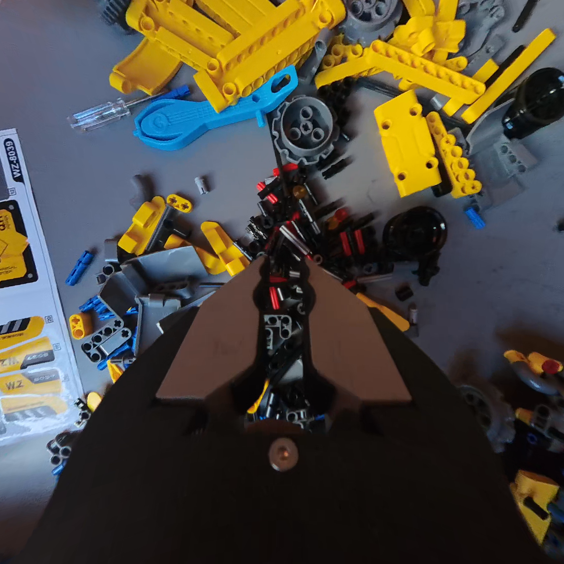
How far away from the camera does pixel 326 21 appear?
136 mm

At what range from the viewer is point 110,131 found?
154 millimetres

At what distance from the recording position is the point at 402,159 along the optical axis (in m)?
0.149

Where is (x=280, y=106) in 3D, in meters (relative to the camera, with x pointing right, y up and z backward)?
(-0.001, 0.105, -0.147)

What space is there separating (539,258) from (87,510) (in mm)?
249

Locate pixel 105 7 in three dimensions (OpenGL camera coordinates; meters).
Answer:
(-0.095, 0.148, -0.134)

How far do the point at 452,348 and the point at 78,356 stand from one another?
0.249 metres

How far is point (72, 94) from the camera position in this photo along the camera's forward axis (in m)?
0.152

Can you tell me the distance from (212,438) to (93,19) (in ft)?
0.772

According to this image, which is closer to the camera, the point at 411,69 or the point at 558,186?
the point at 411,69

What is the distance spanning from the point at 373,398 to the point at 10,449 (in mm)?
237

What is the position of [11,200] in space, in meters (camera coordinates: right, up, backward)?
(-0.167, 0.051, -0.154)

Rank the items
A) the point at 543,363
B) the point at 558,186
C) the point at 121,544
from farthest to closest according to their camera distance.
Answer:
the point at 558,186, the point at 543,363, the point at 121,544

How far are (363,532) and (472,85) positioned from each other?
21.2 cm

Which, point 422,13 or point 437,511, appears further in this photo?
point 422,13

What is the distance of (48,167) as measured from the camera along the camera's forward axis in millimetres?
154

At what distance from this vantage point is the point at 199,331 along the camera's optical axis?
3.32 inches

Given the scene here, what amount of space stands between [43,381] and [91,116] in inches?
6.59

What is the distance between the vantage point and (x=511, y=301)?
0.166 metres

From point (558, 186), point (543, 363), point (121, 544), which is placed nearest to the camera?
point (121, 544)

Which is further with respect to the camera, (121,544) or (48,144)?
(48,144)

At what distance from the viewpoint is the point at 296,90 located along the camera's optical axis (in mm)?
156

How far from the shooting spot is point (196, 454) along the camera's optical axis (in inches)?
1.97
